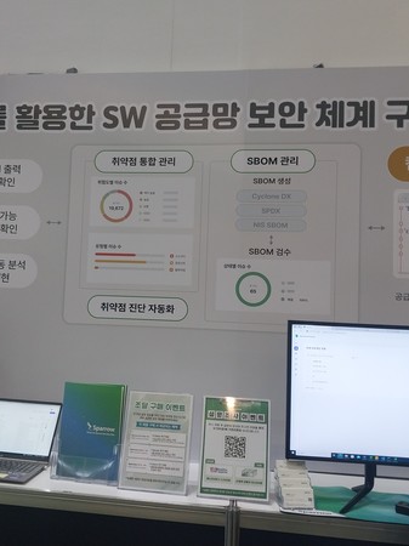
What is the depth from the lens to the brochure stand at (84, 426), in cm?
179.4
